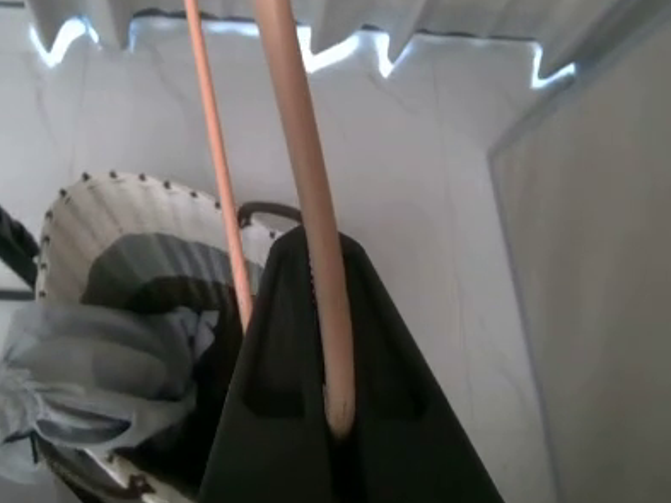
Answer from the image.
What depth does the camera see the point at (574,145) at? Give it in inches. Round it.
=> approximately 43 inches
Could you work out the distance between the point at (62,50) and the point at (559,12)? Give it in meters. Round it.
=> approximately 1.09 meters
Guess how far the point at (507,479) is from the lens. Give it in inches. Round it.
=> approximately 42 inches
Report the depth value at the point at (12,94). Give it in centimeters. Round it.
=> approximately 110 centimeters
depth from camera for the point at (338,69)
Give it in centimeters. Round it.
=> approximately 128 centimeters
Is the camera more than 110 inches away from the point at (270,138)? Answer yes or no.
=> no
